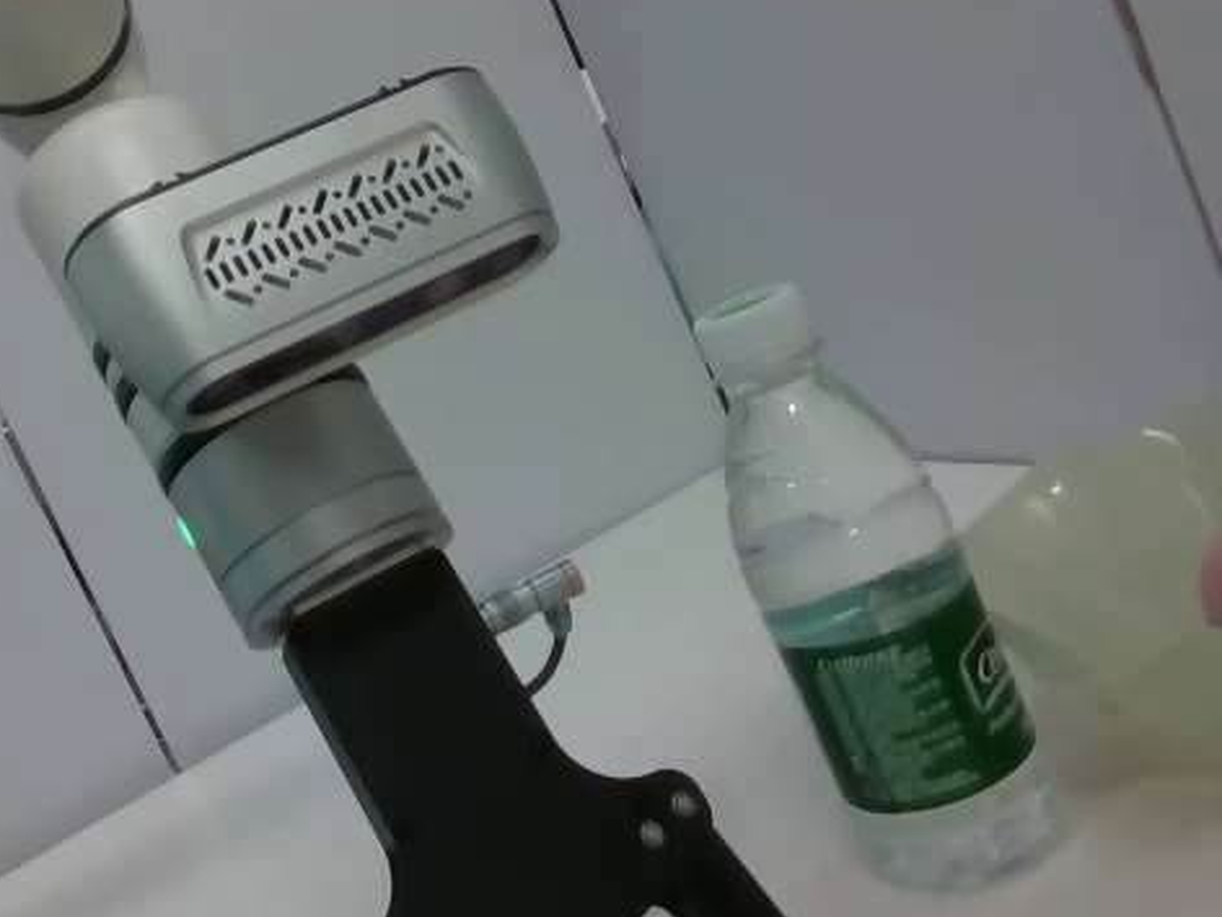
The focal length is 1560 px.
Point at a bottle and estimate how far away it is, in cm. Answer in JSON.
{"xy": [886, 654], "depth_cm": 43.5}
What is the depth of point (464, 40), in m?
0.94
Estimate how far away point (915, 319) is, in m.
0.79
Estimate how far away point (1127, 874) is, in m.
0.43
